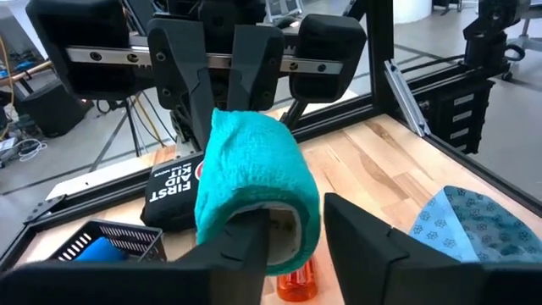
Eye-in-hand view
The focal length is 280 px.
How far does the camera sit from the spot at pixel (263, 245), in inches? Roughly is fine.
3 in

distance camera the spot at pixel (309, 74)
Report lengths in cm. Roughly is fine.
19 cm

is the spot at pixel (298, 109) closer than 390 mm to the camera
No

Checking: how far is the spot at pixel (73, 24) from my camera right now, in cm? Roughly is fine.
15 cm

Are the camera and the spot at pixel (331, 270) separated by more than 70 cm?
No

